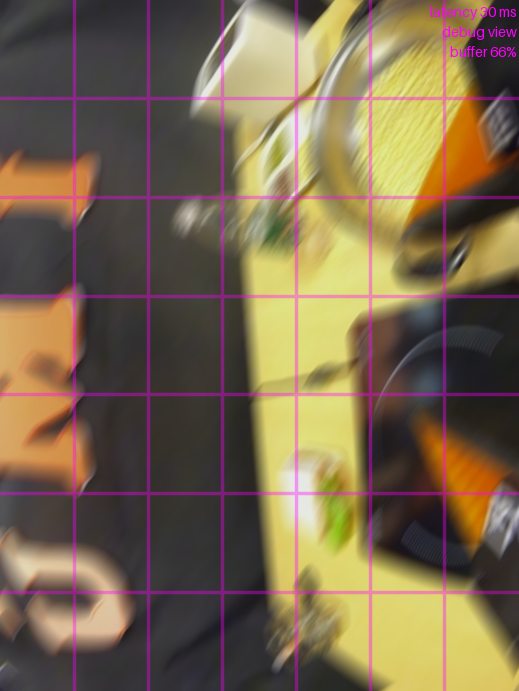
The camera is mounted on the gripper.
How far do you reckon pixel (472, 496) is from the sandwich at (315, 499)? approx. 34.5 cm
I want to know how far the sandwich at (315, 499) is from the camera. approx. 39.4 cm
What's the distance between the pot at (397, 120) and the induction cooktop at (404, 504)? approx. 39.7 cm
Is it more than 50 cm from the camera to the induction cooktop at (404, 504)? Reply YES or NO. NO
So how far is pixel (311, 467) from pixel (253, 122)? approx. 60.3 cm
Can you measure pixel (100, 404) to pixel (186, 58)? approx. 90.5 cm
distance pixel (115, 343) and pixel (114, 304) approx. 6.8 cm
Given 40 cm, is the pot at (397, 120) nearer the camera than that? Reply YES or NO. YES
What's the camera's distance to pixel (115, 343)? approx. 52.1 cm
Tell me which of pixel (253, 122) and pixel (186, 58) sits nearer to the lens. pixel (253, 122)
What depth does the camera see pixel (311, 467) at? approx. 41.3 cm
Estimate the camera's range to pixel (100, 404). approx. 49.5 cm
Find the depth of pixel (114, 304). approx. 52.5 cm
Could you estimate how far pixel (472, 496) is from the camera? approx. 8.2 cm
